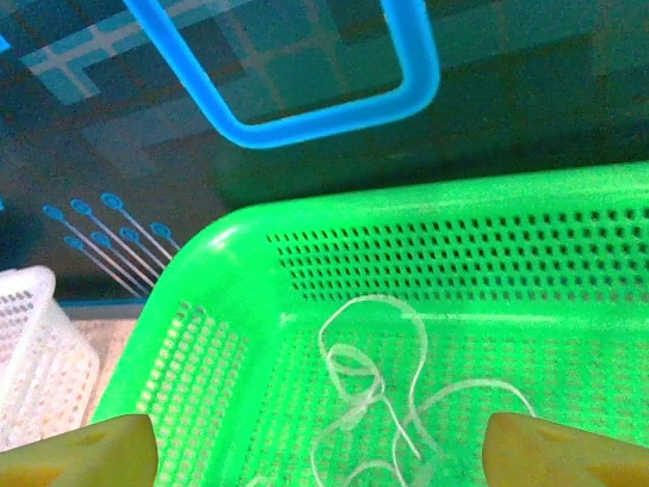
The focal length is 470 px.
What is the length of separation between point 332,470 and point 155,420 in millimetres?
116

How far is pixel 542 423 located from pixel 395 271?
22.7 cm

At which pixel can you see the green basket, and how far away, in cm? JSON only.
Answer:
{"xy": [215, 368], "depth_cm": 33.3}

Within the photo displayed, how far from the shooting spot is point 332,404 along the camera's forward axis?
0.312m

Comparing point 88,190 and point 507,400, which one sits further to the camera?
point 88,190

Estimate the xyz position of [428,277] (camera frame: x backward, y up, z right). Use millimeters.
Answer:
(-304, -22, 67)

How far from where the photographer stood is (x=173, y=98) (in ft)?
0.876

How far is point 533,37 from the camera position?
7.97 inches

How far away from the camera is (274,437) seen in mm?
314

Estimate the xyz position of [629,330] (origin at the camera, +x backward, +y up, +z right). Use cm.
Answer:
(-26.6, -4.9, 17.4)

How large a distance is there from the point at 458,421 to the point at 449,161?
152 millimetres

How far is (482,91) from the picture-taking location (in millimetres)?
227

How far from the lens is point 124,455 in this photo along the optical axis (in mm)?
79

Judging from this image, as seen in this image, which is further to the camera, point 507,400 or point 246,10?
point 507,400

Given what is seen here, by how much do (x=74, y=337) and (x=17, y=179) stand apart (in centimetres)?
13.8

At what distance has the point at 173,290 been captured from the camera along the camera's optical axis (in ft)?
1.033

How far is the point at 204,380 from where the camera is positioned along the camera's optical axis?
1.061 ft

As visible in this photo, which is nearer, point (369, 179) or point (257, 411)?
point (369, 179)
